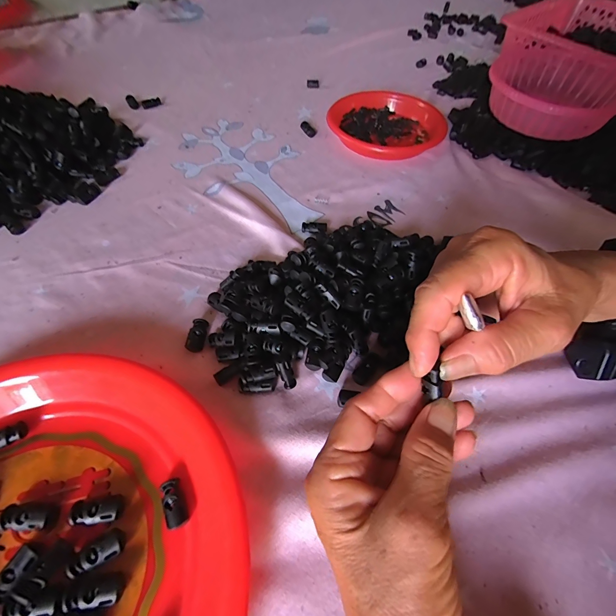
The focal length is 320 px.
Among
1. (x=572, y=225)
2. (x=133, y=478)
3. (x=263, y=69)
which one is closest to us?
(x=133, y=478)

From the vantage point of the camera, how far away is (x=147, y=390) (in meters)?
0.23

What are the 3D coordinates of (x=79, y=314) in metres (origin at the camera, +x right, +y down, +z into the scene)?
(-0.203, 0.006, 0.286)

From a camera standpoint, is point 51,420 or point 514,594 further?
point 51,420

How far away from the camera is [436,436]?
0.16m

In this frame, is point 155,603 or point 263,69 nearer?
point 155,603

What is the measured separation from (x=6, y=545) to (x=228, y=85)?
0.61 meters

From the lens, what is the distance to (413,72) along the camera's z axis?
23.00 inches

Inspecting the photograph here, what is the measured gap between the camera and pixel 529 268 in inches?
6.63

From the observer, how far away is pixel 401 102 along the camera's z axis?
1.579 feet

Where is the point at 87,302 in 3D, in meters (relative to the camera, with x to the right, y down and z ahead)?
(-0.201, -0.005, 0.293)

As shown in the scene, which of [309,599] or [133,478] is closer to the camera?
[309,599]

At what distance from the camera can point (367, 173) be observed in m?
0.41

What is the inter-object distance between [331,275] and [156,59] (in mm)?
571

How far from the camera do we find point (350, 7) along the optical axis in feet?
2.50

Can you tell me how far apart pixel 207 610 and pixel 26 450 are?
0.521 ft

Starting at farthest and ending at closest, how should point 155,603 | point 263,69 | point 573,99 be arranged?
point 263,69, point 573,99, point 155,603

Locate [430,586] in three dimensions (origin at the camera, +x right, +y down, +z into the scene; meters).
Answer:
(0.048, 0.109, 0.126)

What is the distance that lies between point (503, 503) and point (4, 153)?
56.3cm

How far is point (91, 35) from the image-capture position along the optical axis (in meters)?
0.61

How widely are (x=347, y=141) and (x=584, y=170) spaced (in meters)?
0.29

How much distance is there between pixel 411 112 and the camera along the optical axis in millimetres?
485

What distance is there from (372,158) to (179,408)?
0.38m
